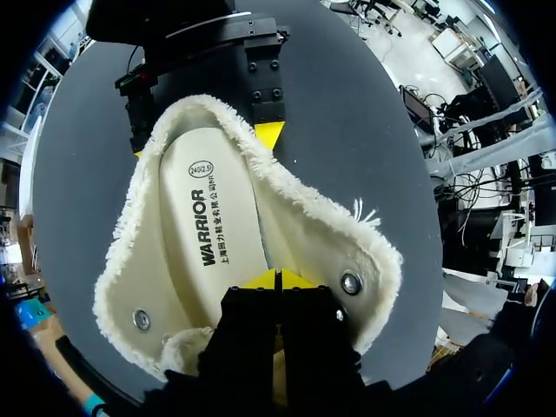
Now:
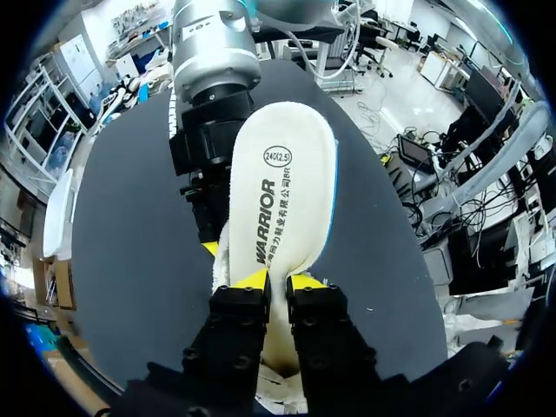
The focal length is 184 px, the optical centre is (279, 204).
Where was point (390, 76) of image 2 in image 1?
[399, 35]
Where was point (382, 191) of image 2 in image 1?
[397, 115]
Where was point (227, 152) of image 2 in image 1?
moved
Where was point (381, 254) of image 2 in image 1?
[394, 194]
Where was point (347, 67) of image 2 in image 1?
[355, 13]
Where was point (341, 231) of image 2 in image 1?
[343, 149]
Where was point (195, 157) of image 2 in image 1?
moved
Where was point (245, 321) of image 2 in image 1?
on the gripper
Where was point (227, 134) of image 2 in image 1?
moved
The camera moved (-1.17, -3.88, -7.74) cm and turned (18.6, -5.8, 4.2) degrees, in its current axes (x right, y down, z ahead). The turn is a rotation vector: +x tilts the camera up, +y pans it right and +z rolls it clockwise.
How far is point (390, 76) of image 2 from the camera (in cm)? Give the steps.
Same point in image 1: (399, 35)
Lens distortion: too large to triangulate
Depth by eye ≈ 181.6 cm
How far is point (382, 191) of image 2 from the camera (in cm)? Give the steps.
Same point in image 1: (397, 115)
Lens distortion: too large to triangulate
Depth by eye ≈ 25.2 cm
